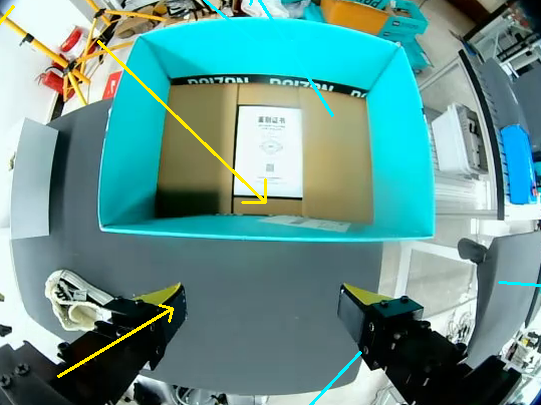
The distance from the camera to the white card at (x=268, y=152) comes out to 0.35m.
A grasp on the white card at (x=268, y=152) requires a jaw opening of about 0.11m.
